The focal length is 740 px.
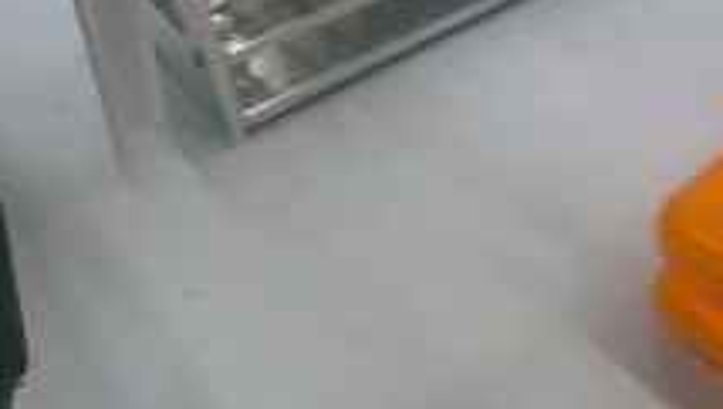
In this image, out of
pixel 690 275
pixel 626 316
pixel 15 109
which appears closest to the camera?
pixel 690 275

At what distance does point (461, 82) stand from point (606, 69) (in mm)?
61

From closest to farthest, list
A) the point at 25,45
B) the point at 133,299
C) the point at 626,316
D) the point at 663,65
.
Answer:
the point at 626,316
the point at 133,299
the point at 663,65
the point at 25,45

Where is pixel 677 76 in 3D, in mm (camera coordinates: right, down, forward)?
(129, -52, 308)

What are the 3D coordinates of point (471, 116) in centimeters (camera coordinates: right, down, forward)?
(4.5, -3.6, 30.5)

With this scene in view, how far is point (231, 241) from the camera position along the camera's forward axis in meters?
0.270

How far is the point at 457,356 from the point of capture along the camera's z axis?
0.224 meters

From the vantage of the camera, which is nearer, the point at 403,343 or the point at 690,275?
the point at 690,275

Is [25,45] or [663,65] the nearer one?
[663,65]

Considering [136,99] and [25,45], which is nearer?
[136,99]

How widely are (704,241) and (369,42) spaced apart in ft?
0.586

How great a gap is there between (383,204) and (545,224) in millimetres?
59

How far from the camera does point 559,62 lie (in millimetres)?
323

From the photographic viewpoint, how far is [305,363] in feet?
0.749

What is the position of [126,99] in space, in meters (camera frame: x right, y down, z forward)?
(-0.088, -0.039, 0.272)

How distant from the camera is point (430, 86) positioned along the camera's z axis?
0.323 m

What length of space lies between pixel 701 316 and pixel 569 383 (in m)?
0.041

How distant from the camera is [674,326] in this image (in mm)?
204

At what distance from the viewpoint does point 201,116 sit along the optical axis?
326mm

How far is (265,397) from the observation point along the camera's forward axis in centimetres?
22.1

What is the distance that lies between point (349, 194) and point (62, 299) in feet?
0.367

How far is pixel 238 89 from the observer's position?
29.9cm

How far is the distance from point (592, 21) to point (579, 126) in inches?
2.97
